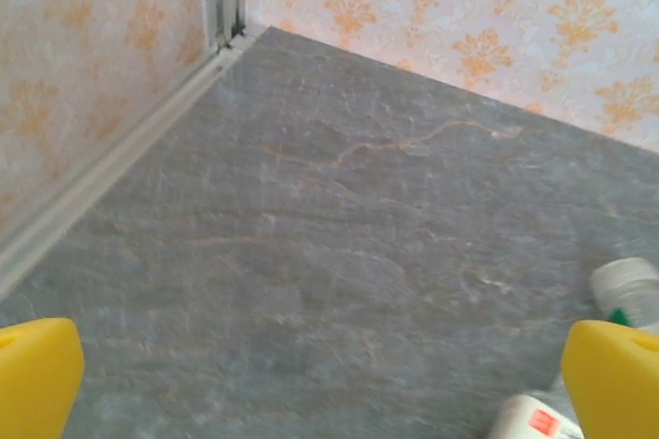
State whether the white-labelled bottle at pixel (532, 428) appears left or right of the gripper.
Answer: Right.
Moving forward 14 centimetres along where it's aimed, does the hand stay short of the white-labelled bottle at pixel (532, 428)?
Answer: No.
